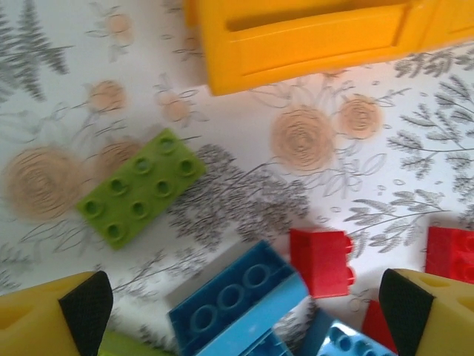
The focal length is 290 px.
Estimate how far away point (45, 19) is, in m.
0.160
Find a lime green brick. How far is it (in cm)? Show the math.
Pixel: (144, 187)
Edge pixels: (96, 229), (188, 149)
Size in pixels = sqrt((188 - 96)^2 + (229 - 149)^2) = 122 px
Real size: about 6.1 cm
Distance = focal length * real size / size in pixels = 290 * 6.1 / 122 = 14.5 cm
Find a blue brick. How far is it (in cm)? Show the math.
Pixel: (239, 305)
Edge pixels: (212, 279), (258, 338)
Size in pixels = sqrt((258 - 212)^2 + (338 - 279)^2) = 75 px
Real size: about 3.6 cm
Distance = focal length * real size / size in pixels = 290 * 3.6 / 75 = 13.9 cm
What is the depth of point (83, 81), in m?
0.160
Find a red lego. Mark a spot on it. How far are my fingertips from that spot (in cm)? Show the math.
Where the fingertips would meet: pixel (245, 284), depth: about 9.4 cm
Red lego: pixel (318, 254), depth: about 14.0 cm
Ahead = object depth - fingertip depth = 14.0 - 9.4 = 4.6 cm
Right of the fingertips: about 3.7 cm
Down from the fingertips: about 0.2 cm
Distance = sqrt(ahead^2 + right^2 + down^2) = sqrt(4.6^2 + 3.7^2 + 0.2^2) = 5.9 cm
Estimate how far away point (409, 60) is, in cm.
19.6
